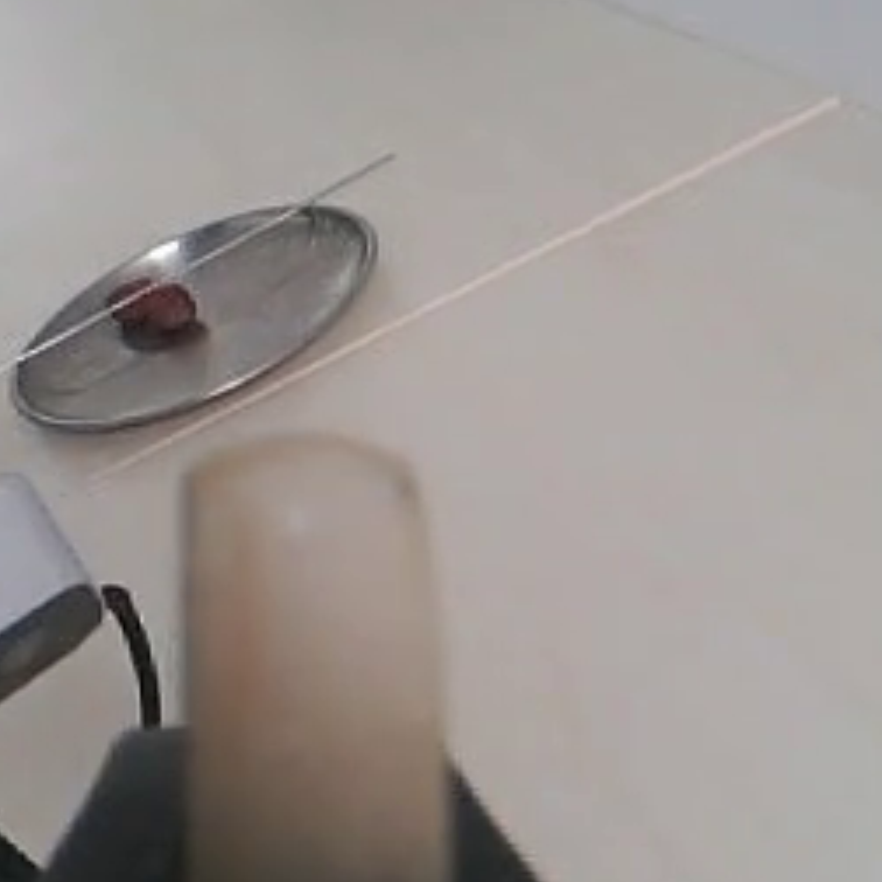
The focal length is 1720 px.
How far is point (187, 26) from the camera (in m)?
1.317
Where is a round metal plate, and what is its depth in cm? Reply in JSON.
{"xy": [281, 274], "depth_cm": 87.2}
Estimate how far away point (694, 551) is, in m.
0.583
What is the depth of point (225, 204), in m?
0.991
